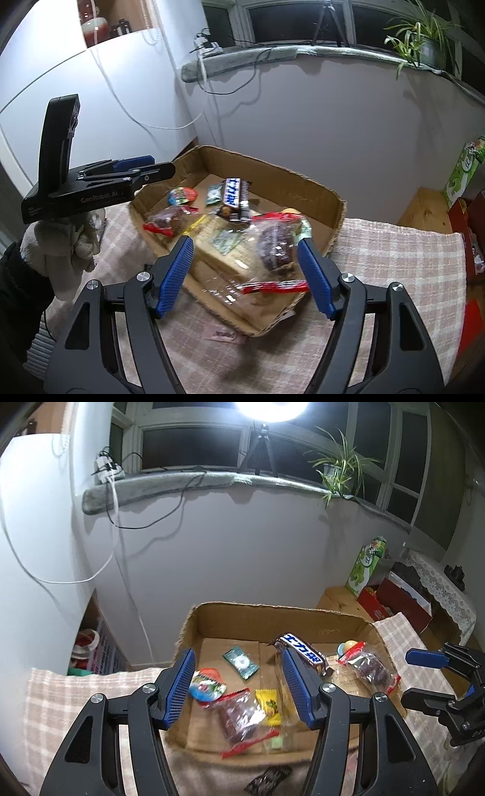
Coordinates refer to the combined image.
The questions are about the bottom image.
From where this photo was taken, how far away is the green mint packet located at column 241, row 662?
around 22.5 centimetres
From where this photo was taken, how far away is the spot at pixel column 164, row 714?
around 6.0 centimetres
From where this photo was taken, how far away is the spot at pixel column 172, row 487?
around 39.9 centimetres
